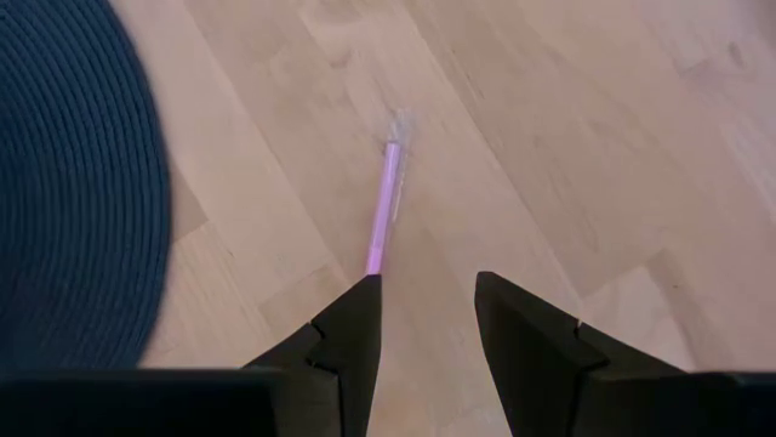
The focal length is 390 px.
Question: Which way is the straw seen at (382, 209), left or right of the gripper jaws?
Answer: left

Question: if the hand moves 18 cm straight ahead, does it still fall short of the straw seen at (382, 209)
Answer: no

